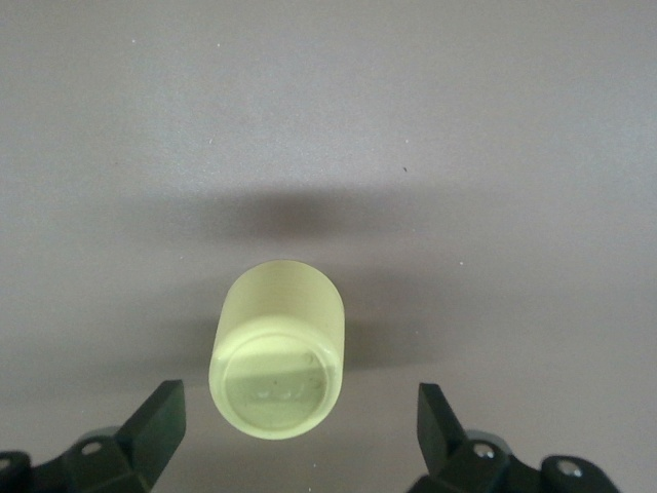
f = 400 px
Input: How broad is the yellow cup?
(1) 0.11 metres (2) 0.06 metres
Output: 2
Input: What is the depth value of the yellow cup?
(1) 0.16 metres (2) 0.69 metres (3) 0.27 metres (4) 0.43 metres
Output: 1
